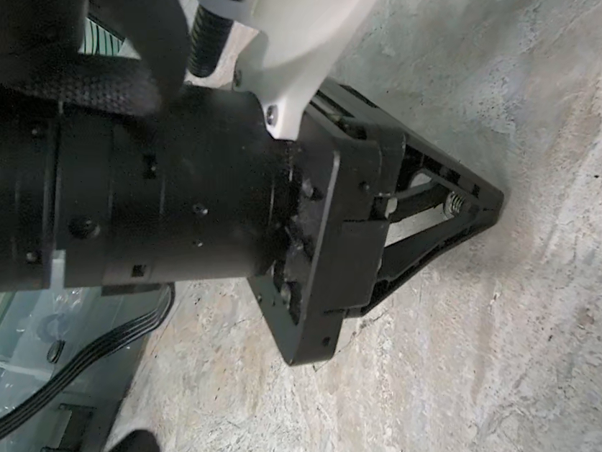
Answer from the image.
Please tell me the depth of the surface at (269, 214) as seen from the camera.
=> ~5.7 in
Please tell me the depth of the surface at (562, 3) as seen from the camera.
=> ~8.4 in
Please tell me the depth of the surface at (173, 270) as seen from the camera.
=> ~5.7 in
